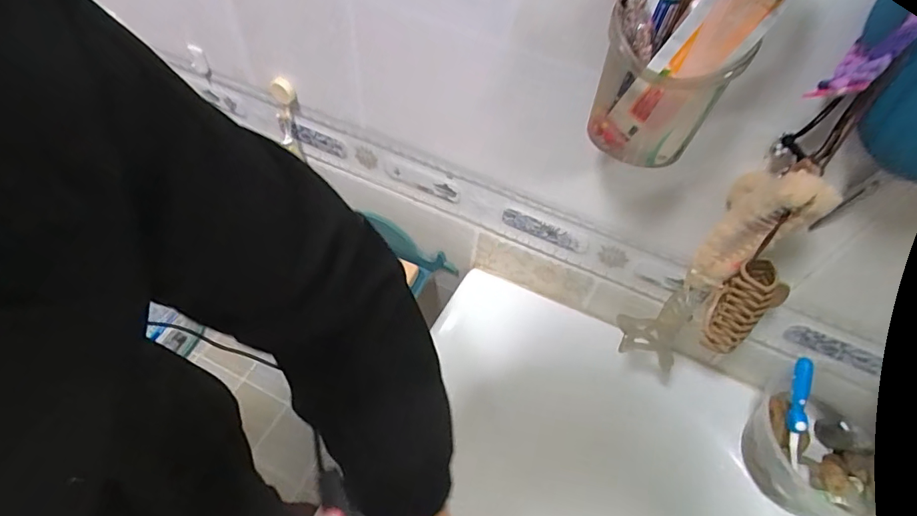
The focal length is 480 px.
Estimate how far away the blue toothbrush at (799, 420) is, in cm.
45.8
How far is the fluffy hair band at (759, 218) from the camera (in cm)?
36.1
